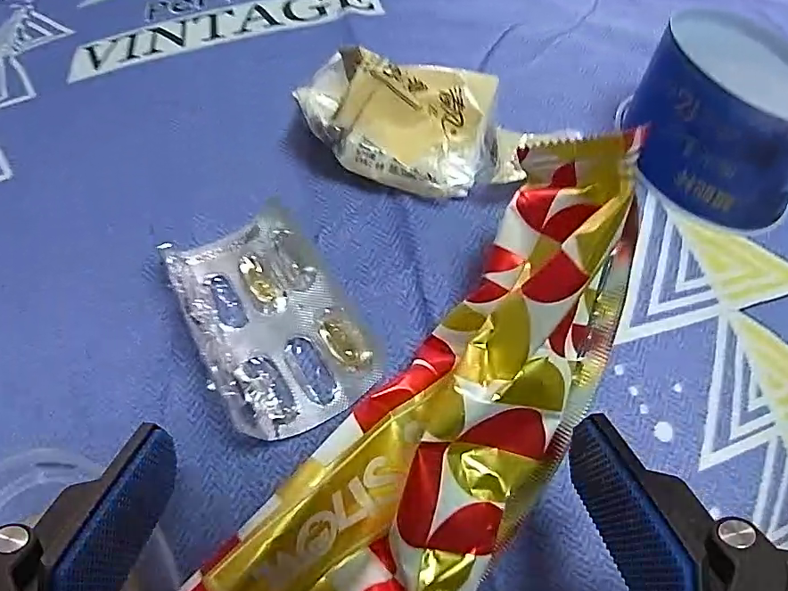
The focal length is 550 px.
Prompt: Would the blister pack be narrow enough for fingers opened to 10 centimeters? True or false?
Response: true

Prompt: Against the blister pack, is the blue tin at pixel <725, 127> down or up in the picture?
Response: up

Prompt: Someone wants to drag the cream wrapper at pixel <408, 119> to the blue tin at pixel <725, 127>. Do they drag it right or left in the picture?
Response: right

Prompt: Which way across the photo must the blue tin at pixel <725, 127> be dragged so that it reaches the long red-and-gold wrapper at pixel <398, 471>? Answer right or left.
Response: left

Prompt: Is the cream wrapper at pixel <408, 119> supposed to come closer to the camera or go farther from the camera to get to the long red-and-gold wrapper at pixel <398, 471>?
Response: closer

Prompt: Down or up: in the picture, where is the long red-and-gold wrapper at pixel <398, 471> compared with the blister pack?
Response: down

